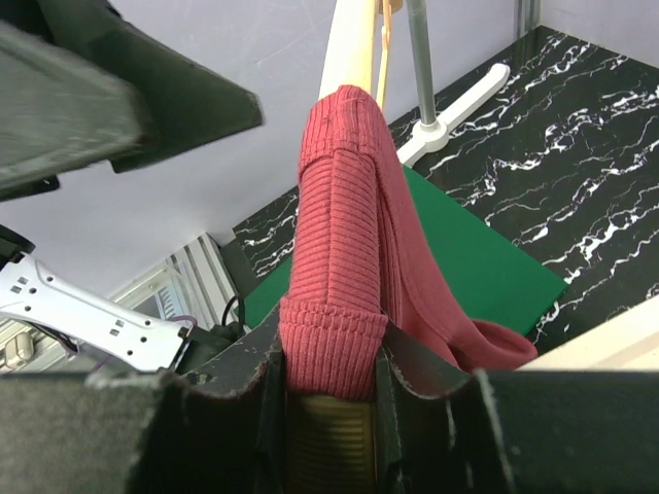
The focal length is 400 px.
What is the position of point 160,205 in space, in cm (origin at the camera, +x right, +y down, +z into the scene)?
(-28.6, -7.6, 66.1)

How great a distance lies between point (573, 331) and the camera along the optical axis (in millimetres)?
457

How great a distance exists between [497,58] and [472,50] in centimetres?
5.1

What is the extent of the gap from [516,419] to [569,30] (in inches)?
35.32

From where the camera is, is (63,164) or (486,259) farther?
(486,259)

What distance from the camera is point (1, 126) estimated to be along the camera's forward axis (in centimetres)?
9.0

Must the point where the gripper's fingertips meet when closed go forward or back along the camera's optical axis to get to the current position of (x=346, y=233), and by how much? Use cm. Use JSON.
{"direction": "back", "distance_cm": 5.8}

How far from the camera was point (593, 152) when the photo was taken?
22.60 inches

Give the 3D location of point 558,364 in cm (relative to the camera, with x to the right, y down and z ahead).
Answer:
(10.9, 5.5, 19.4)

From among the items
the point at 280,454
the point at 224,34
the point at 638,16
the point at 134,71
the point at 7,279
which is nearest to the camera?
the point at 280,454

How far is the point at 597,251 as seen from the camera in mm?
497

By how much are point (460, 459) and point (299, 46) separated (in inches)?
25.55

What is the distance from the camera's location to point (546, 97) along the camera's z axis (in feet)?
2.163

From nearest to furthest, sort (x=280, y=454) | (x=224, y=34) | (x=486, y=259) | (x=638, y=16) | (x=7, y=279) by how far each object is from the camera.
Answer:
(x=280, y=454)
(x=7, y=279)
(x=486, y=259)
(x=224, y=34)
(x=638, y=16)

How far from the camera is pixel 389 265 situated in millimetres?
111

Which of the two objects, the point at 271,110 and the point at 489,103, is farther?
the point at 489,103

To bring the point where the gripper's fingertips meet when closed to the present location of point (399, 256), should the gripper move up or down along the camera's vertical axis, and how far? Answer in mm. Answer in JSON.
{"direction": "up", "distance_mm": 18}

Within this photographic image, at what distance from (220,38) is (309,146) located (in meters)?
0.536

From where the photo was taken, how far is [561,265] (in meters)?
0.502

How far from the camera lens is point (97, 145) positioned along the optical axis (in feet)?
0.290

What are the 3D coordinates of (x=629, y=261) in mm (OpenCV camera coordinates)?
(355, 13, 479)

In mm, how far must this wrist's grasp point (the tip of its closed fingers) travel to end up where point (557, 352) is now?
126

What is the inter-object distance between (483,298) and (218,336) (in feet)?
1.039

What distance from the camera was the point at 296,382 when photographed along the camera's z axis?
0.089 metres

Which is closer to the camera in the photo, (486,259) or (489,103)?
(486,259)

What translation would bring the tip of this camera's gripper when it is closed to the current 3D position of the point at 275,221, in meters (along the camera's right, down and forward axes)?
(-0.099, -0.071, 0.554)

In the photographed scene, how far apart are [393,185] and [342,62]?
37 mm
